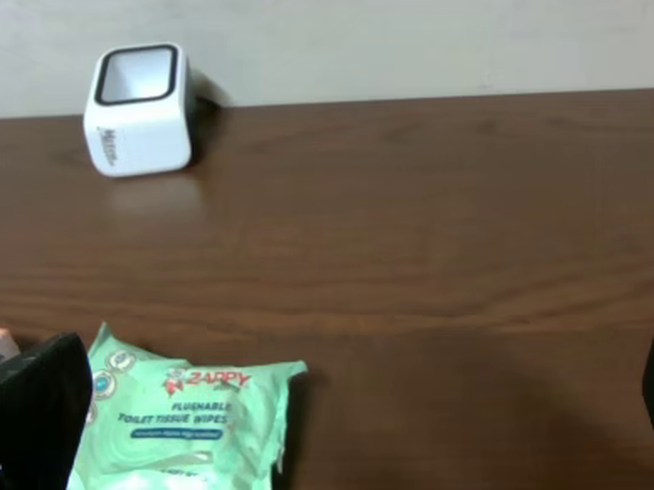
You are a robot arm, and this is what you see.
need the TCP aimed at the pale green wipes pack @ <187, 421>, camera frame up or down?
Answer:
down
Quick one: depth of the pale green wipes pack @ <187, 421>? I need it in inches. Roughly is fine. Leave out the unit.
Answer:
10
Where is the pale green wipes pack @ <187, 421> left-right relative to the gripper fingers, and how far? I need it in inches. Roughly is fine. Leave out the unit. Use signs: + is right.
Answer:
-3
